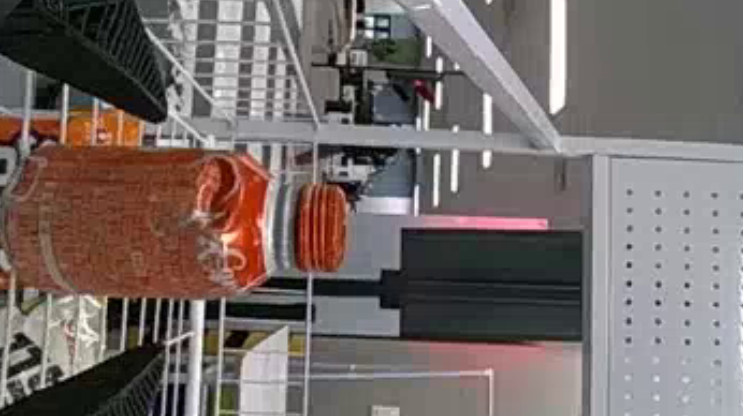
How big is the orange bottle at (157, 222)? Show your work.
Physical span ~ 12.8 cm
Opposite edges: (2, 218), (343, 228)
Span in pixels = sqrt((343 - 2)**2 + (228 - 218)**2) = 341 px
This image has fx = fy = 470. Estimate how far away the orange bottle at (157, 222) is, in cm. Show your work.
Distance from the camera = focal length * physical span / span in pixels = 470 * 12.8 / 341 = 17.6 cm
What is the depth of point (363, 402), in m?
2.00
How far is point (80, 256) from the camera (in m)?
0.17
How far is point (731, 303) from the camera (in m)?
0.40
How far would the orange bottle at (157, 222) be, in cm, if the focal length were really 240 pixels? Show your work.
Distance from the camera = focal length * physical span / span in pixels = 240 * 12.8 / 341 = 9.0 cm
